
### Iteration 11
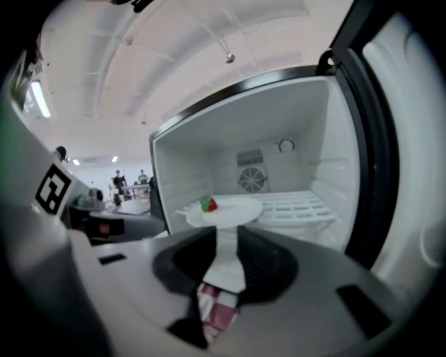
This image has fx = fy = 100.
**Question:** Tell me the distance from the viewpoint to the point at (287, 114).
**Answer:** around 7in

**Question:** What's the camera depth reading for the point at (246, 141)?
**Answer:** around 13in

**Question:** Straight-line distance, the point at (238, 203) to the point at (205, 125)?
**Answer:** around 7in


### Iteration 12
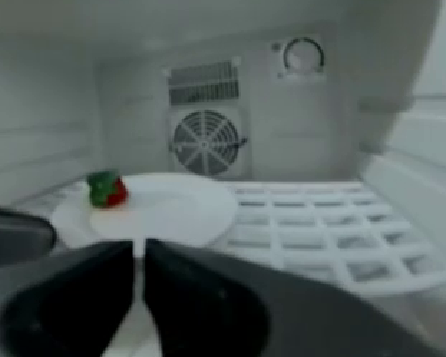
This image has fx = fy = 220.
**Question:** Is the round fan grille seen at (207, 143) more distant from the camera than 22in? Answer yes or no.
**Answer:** no

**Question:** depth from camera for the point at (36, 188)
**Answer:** around 7in

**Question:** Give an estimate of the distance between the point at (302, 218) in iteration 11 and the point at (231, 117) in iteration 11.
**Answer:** around 8in

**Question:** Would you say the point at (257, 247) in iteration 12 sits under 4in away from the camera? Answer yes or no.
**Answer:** no

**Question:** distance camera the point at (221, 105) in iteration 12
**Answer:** around 10in

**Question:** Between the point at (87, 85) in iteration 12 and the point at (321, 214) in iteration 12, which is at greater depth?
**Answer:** the point at (87, 85) in iteration 12

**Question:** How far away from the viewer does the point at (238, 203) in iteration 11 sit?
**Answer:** around 9in

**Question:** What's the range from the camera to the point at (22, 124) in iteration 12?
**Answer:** around 6in

